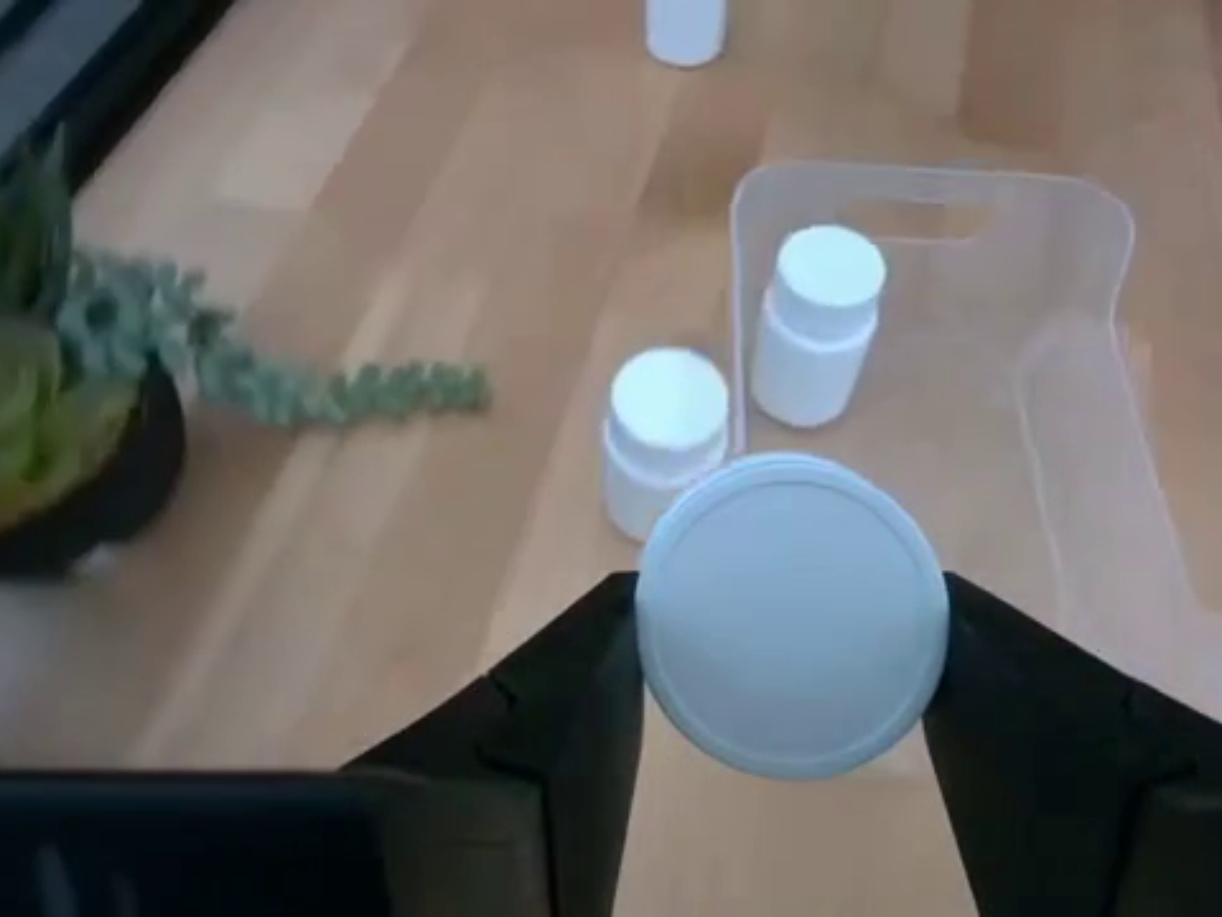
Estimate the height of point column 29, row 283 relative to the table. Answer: 0.08 m
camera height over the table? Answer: 0.27 m
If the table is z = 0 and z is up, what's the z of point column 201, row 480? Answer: 0.00 m
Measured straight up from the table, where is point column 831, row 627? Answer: 0.19 m
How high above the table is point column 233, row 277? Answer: 0.00 m
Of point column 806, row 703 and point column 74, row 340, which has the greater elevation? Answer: Point column 806, row 703
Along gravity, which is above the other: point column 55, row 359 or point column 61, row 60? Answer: Point column 55, row 359
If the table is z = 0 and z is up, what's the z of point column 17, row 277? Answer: 0.08 m
